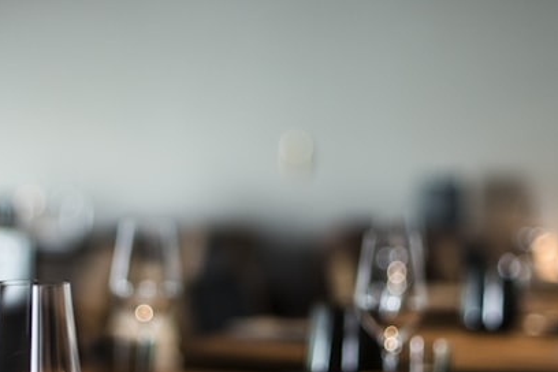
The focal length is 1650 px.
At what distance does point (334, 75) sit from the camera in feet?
32.9

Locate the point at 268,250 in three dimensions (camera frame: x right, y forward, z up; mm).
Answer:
(-64, 10211, -402)

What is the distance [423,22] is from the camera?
9.88 meters

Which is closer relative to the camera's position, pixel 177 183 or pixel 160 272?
pixel 160 272

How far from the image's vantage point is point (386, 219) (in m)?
9.82

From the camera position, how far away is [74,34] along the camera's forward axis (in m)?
10.5

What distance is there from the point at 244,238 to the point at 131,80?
1293 mm

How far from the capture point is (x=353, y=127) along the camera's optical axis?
9992 mm

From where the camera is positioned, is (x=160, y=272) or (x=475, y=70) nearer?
(x=160, y=272)

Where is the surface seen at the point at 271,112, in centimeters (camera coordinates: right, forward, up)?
(-5, 1018, 45)

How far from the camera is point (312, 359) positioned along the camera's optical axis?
3142 mm

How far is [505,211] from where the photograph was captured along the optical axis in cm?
971

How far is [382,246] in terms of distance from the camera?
2754 millimetres

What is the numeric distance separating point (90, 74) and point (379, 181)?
1997 millimetres

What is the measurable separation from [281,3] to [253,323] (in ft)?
19.7

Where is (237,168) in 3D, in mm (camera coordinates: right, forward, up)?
(-258, 10222, 106)

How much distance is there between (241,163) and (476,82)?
1529mm

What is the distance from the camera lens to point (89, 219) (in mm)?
10389

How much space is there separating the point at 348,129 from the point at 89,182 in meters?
1.70

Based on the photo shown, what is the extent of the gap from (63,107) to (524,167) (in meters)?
2.95
